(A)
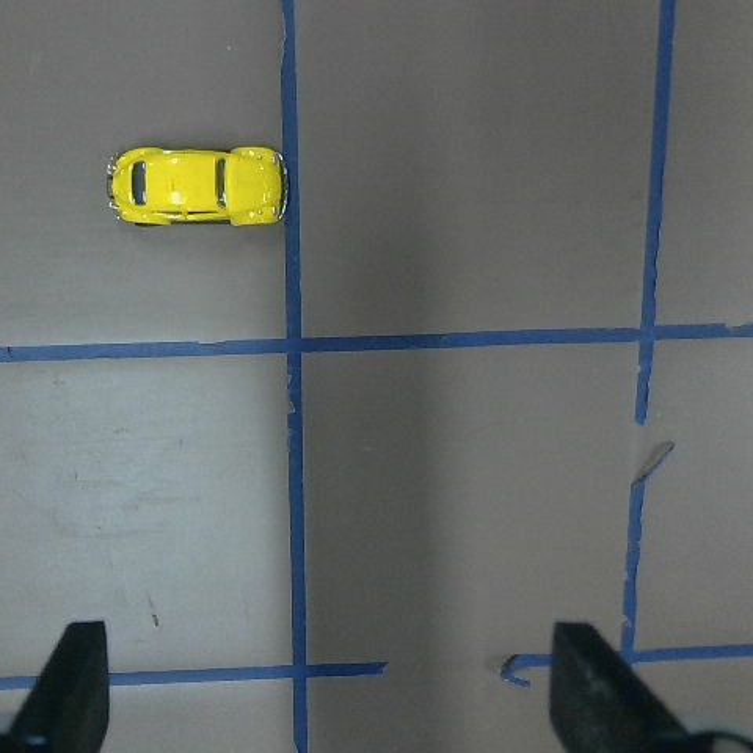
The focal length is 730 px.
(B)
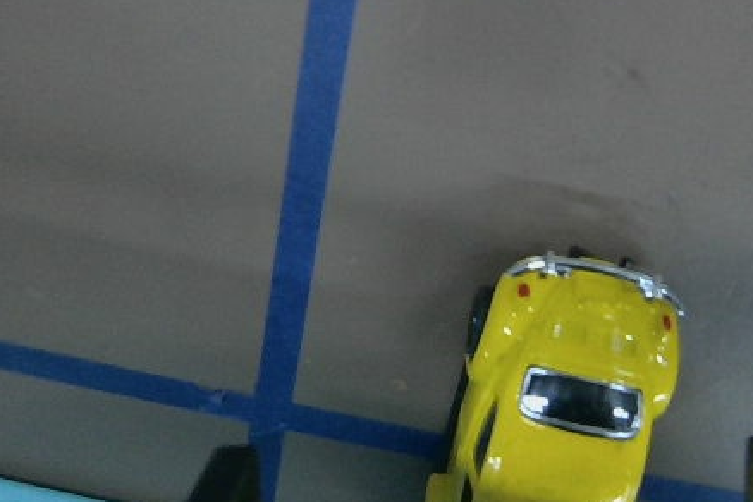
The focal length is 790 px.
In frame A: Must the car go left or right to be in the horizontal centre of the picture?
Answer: Right
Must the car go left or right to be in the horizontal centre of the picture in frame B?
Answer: Left
